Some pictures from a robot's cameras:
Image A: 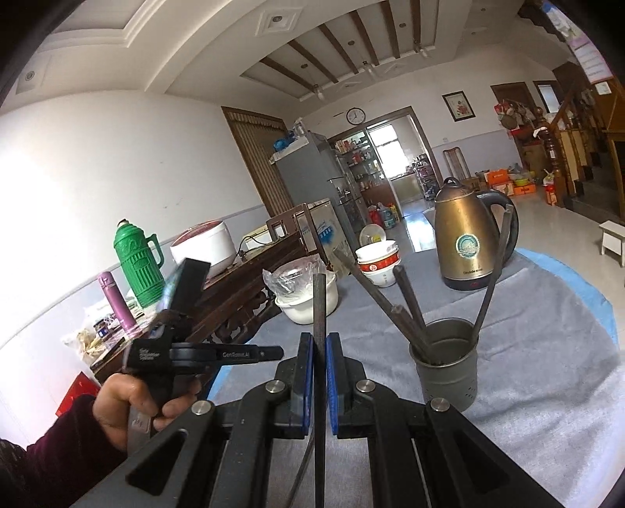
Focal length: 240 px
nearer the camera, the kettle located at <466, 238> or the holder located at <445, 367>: holder
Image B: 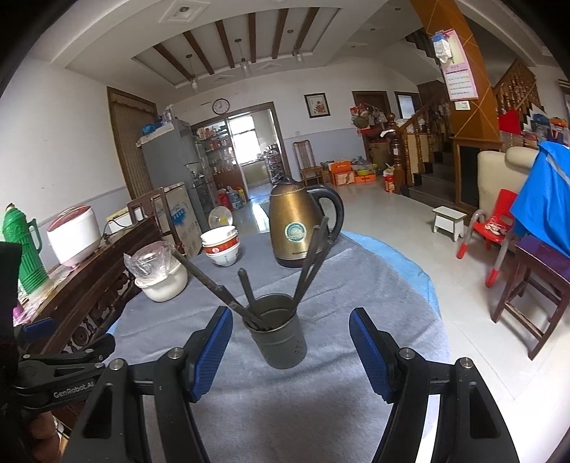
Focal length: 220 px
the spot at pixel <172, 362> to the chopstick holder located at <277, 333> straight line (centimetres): 21
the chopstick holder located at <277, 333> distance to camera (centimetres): 27
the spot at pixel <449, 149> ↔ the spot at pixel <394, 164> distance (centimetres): 102
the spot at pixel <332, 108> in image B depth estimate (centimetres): 399
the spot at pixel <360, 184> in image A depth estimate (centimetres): 439
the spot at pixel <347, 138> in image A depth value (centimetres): 417
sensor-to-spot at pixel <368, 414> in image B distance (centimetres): 21
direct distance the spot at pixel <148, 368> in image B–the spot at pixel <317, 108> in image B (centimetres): 506
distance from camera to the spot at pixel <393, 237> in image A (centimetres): 345
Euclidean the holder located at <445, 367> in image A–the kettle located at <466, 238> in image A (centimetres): 32
